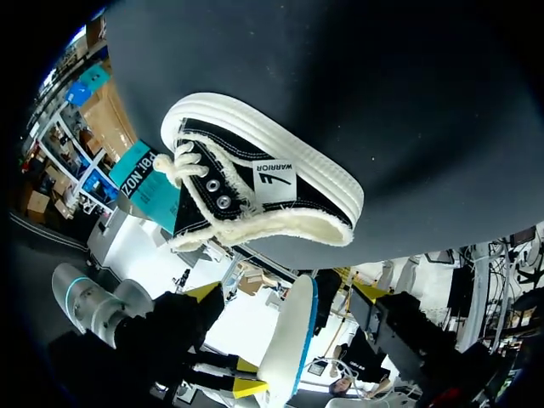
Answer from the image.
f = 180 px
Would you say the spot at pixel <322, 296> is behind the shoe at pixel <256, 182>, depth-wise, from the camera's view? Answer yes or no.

yes

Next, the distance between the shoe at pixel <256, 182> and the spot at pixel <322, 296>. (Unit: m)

roughly 2.022 m

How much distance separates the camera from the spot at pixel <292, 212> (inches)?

roughly 5.6 in

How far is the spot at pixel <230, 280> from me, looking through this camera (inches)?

roughly 55.2 in

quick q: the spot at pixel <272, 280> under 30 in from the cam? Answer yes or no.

no

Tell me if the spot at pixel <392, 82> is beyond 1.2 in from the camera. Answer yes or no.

yes

